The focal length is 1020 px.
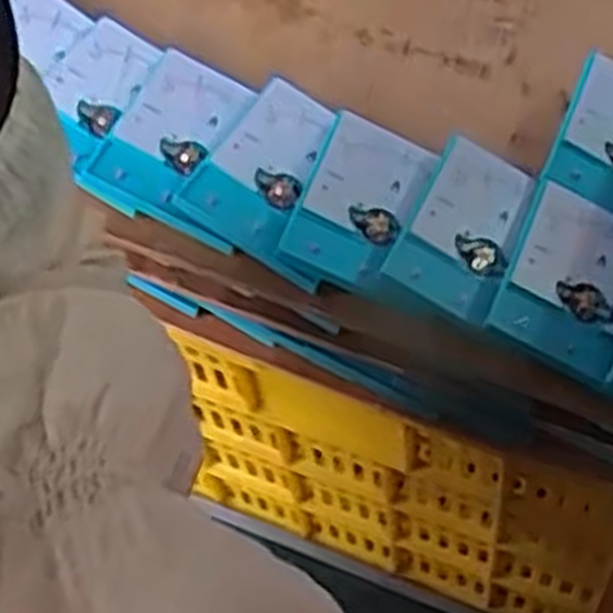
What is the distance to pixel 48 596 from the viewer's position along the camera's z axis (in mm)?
260

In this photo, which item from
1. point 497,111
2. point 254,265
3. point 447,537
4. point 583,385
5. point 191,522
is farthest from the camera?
point 447,537

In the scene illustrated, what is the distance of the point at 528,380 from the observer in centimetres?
56.7

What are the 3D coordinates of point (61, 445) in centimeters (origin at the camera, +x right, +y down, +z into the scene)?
(-7.0, 4.0, 30.6)

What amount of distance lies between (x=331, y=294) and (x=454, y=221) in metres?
0.08

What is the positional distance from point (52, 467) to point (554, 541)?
23.01 inches

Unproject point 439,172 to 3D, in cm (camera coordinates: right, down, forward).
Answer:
(7.9, -8.0, 60.8)

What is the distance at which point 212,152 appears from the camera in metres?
0.63

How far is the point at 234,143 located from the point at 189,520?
0.38 meters

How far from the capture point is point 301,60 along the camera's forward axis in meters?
0.76

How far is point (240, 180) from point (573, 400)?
0.23 m

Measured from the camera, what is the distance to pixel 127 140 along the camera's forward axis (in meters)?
0.64

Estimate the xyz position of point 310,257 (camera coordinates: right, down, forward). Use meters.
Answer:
(0.003, -0.028, 0.584)

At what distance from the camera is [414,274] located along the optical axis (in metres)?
0.56

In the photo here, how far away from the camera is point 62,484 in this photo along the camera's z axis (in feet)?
0.96

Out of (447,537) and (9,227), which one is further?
(447,537)

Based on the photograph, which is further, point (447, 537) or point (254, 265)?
point (447, 537)

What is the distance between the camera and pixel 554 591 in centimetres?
86.7

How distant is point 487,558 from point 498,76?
415 mm

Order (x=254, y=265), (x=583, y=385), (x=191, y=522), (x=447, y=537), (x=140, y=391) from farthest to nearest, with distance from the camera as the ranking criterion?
(x=447, y=537), (x=254, y=265), (x=583, y=385), (x=140, y=391), (x=191, y=522)

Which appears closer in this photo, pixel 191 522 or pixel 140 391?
pixel 191 522

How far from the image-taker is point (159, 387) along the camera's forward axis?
0.34 meters

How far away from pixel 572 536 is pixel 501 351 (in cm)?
28.7
